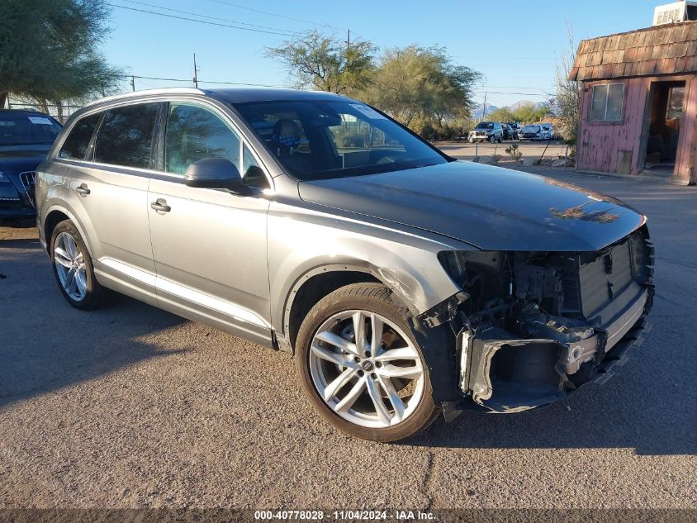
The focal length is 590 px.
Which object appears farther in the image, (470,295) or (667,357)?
(667,357)

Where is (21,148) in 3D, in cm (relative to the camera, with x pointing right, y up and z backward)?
(-496, 171, -892)

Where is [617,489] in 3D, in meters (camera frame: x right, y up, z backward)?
(1.26, -1.07, -2.75)

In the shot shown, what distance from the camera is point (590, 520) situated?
8.37ft

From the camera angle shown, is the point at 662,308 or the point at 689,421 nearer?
the point at 689,421

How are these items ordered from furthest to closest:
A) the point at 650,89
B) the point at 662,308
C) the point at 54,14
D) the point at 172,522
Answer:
1. the point at 54,14
2. the point at 650,89
3. the point at 662,308
4. the point at 172,522

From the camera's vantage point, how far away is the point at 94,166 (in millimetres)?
4826

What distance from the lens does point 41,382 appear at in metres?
3.93

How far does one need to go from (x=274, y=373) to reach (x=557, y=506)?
200 centimetres

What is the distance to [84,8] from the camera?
66.1 feet

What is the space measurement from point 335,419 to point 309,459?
0.92 ft

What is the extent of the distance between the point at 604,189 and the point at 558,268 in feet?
39.7

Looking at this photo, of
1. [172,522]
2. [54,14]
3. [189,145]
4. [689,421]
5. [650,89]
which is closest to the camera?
[172,522]

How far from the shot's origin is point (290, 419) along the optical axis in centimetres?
342

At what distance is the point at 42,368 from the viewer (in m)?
4.13

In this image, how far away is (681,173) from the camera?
14.5 meters

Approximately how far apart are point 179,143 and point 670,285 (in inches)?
188

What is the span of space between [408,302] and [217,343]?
84.9 inches

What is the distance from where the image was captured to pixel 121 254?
177 inches

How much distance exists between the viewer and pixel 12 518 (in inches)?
103

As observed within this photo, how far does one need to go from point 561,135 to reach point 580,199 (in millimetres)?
24282

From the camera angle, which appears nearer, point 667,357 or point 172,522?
point 172,522

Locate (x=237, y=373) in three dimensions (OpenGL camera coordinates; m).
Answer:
(-0.75, -0.76, -3.99)
